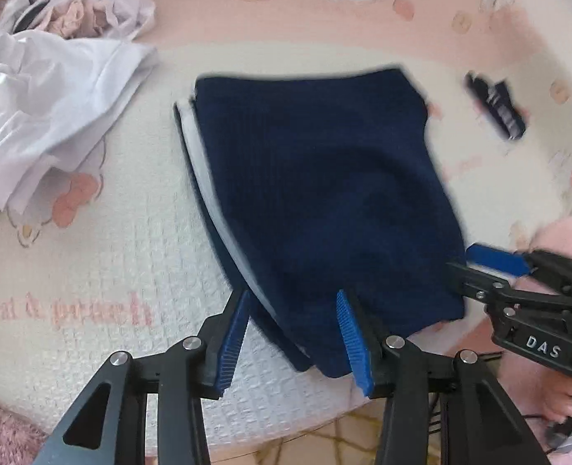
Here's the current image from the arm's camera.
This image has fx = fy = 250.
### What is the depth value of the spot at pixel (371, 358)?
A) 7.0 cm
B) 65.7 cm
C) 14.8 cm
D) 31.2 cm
A

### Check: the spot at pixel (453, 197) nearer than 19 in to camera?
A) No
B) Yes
B

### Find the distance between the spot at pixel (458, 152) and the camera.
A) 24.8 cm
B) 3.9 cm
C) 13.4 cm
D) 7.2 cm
A

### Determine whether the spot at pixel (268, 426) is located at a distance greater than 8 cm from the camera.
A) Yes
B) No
A

